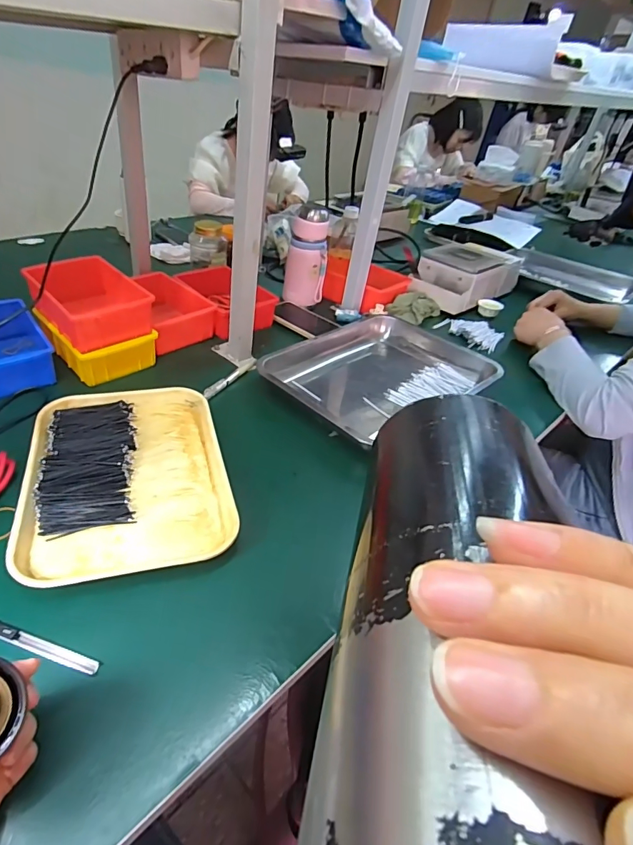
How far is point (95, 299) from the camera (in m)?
0.690
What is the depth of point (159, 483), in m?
0.538
